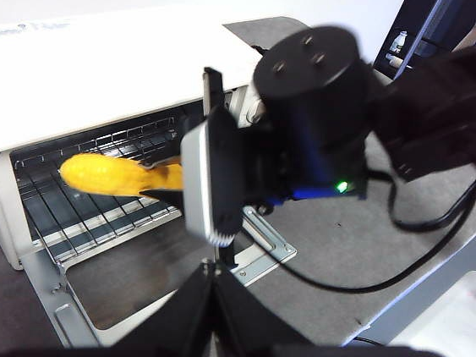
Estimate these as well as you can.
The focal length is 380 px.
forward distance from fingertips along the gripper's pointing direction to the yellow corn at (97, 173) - 17.9 cm
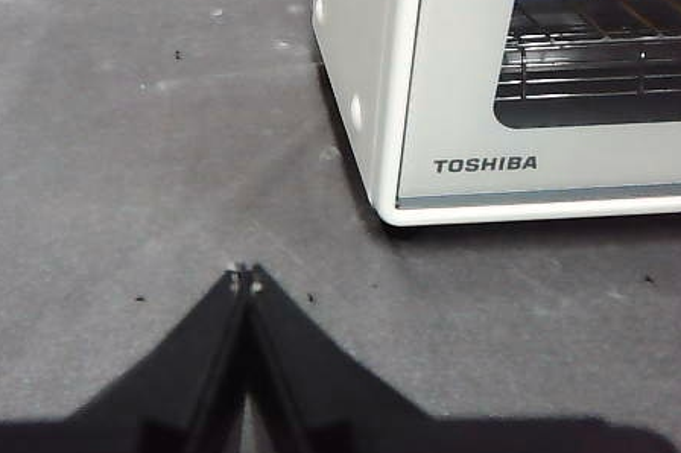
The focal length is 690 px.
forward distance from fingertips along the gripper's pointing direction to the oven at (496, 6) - 13.4 cm
